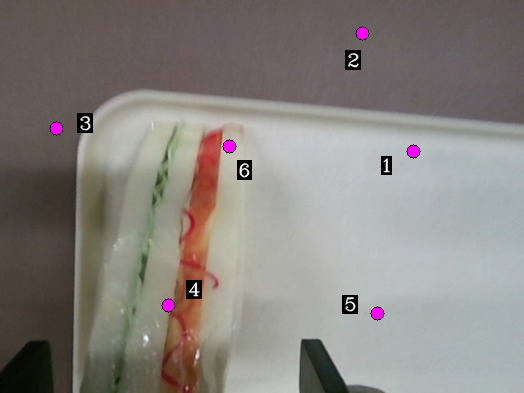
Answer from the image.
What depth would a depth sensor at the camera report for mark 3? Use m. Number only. 0.214
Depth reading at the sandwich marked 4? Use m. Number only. 0.152
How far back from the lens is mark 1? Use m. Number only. 0.230
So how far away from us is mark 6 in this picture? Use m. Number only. 0.213
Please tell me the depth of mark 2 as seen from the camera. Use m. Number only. 0.222
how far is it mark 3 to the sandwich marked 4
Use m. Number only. 0.122
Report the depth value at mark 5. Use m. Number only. 0.238
